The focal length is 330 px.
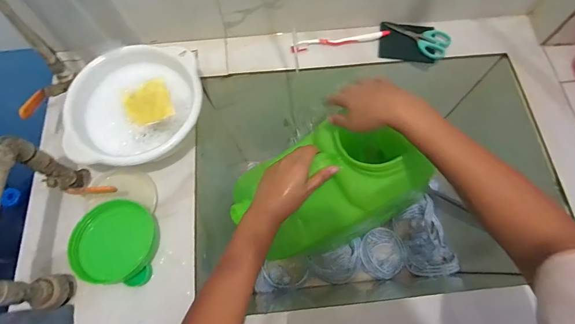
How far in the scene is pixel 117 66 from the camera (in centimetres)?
54.4

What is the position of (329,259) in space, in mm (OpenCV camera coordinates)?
(115, 268, 907)

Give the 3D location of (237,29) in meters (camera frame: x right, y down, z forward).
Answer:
(-0.095, -0.253, 0.628)

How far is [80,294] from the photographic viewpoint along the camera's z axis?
0.478m

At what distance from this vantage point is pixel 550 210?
33.8cm

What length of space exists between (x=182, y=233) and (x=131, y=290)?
0.104 meters

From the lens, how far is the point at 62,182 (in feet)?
1.600

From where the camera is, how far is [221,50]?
0.638m

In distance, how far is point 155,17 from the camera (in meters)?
0.596

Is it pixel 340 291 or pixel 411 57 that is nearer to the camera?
pixel 411 57

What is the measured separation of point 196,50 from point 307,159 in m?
0.343

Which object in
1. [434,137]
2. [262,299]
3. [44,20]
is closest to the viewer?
[434,137]

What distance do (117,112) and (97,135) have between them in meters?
0.048

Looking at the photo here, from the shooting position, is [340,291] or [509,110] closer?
[509,110]

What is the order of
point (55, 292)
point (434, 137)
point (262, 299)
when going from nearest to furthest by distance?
1. point (434, 137)
2. point (55, 292)
3. point (262, 299)

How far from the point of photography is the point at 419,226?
92.6 centimetres

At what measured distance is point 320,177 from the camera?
0.462 metres

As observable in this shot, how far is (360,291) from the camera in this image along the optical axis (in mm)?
879

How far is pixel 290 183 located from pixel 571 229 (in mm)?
301

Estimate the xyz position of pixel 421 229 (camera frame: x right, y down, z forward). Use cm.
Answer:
(37.6, 19.0, 92.2)

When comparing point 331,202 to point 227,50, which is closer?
point 331,202

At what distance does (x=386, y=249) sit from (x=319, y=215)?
19.07 inches

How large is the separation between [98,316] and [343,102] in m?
0.455
